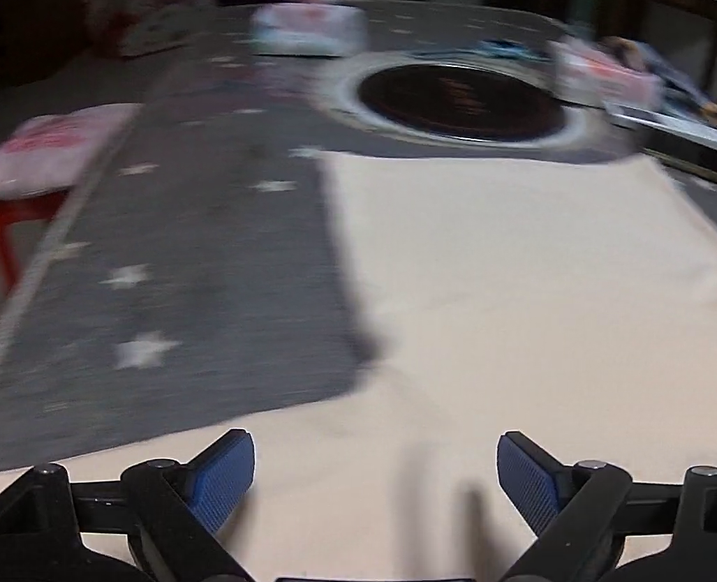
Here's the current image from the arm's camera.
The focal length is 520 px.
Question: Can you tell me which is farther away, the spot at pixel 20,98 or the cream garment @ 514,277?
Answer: the spot at pixel 20,98

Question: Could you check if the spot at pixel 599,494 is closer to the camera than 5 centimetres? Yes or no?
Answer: no

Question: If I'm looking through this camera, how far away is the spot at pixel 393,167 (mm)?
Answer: 363 millimetres

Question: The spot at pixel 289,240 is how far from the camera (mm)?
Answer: 309 millimetres

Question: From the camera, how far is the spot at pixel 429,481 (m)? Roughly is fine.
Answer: 0.19 metres

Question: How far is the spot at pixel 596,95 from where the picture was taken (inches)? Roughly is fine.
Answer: 20 inches

